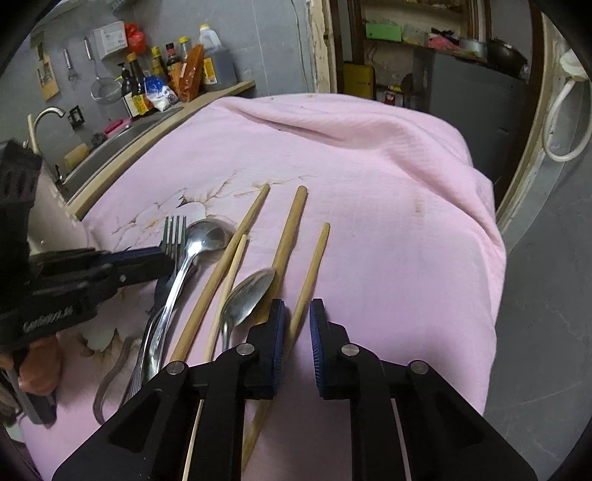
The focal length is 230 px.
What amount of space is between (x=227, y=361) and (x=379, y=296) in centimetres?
8.9

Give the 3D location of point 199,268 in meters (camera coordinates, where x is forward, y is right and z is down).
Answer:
(0.156, -0.068, 0.016)

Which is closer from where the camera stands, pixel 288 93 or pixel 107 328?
pixel 107 328

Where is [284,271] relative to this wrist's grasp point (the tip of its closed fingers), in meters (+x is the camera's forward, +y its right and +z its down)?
(0.015, -0.007, -0.021)

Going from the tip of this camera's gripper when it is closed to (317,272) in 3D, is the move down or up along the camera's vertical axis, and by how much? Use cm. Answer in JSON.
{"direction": "up", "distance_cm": 2.1}

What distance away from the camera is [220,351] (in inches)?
4.55

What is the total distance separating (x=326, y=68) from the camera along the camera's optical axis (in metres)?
0.505

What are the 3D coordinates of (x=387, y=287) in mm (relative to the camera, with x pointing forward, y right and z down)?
(124, 54, 24)

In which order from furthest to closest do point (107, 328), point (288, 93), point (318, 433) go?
point (288, 93), point (107, 328), point (318, 433)

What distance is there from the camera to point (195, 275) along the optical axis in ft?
0.501

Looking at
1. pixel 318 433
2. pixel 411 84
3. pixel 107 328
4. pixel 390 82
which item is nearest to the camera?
pixel 318 433

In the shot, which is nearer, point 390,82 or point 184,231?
point 184,231

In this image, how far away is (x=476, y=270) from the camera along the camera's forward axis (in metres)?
0.118

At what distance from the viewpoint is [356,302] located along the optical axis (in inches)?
4.82

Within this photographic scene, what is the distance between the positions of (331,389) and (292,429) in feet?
0.150

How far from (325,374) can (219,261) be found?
0.109m

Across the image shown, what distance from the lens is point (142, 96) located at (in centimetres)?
51.2

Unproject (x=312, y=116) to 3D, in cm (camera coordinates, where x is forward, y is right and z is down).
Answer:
(22.7, 2.2, -14.8)

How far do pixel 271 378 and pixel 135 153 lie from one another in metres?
0.480

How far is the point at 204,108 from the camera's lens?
0.381 metres

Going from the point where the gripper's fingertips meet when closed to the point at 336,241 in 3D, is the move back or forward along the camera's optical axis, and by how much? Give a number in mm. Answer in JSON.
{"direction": "forward", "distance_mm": 23}

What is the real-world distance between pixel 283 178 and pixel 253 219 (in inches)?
2.15

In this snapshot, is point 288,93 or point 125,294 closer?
point 125,294

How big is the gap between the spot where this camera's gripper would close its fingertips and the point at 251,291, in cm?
2.8

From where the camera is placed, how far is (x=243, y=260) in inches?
6.08

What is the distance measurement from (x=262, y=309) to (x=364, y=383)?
77 millimetres

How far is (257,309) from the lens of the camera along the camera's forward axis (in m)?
0.125
